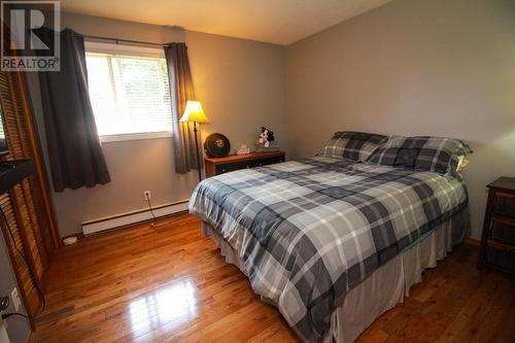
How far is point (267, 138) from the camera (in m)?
3.698
